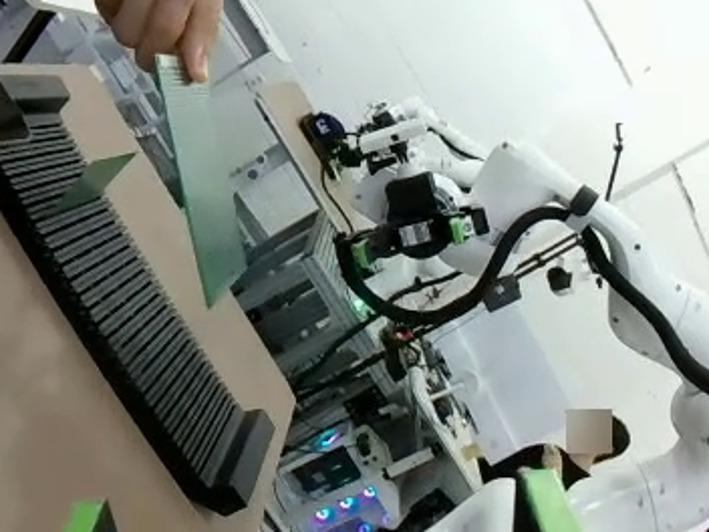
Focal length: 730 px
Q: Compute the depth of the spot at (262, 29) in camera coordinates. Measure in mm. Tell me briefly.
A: In camera coordinates, the spot at (262, 29) has a depth of 3411 millimetres.
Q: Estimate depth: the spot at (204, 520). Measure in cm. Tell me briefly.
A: In camera coordinates, the spot at (204, 520) has a depth of 67.4 centimetres.
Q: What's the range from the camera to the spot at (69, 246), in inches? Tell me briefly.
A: The depth of the spot at (69, 246) is 25.9 inches.
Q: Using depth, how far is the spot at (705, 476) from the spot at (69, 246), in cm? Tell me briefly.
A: The spot at (69, 246) lies at a distance from the spot at (705, 476) of about 79.1 centimetres.
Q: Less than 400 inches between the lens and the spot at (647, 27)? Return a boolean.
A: true
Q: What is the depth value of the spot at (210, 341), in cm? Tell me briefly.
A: Seen from the camera, the spot at (210, 341) lies at a depth of 91.6 centimetres.
